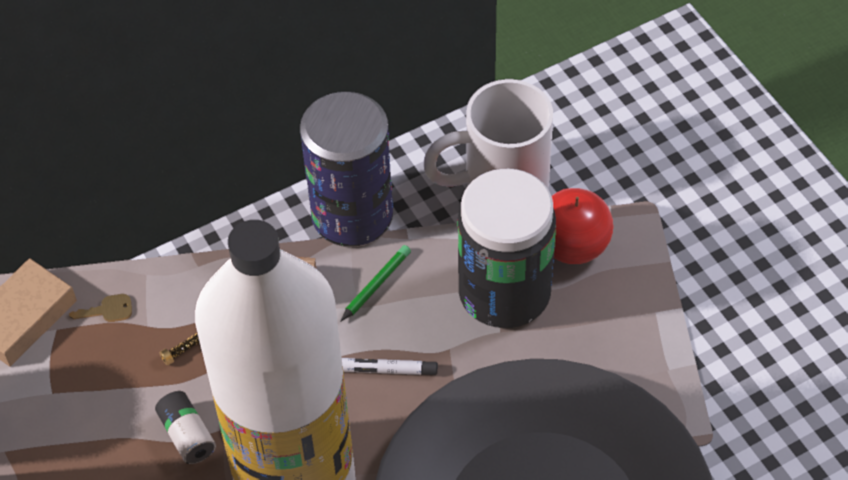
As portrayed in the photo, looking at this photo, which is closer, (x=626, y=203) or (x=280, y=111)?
(x=626, y=203)

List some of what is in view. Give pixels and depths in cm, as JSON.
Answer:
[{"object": "can", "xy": [347, 168], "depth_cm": 133.4}, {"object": "key", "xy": [108, 309], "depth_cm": 139.2}]

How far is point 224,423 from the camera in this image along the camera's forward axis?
1181 millimetres

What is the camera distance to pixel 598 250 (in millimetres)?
1382

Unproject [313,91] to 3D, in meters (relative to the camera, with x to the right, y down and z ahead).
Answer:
(-0.121, -0.163, 1.961)

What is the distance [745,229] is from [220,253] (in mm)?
420

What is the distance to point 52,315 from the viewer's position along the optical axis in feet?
4.531

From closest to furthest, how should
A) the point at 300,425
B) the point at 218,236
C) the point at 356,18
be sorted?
the point at 300,425, the point at 218,236, the point at 356,18

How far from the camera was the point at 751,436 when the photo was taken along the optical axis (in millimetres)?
1323

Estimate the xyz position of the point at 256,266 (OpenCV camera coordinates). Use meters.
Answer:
(-0.098, 0.016, 1.048)

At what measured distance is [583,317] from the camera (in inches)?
54.43

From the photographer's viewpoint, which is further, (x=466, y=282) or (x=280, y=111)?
(x=280, y=111)

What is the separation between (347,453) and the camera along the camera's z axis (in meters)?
1.247

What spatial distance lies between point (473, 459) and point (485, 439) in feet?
0.059

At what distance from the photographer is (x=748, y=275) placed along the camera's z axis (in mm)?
1404

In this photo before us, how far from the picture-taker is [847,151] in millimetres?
2391

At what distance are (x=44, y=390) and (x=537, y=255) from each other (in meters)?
0.389

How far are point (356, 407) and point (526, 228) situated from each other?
19.2 centimetres
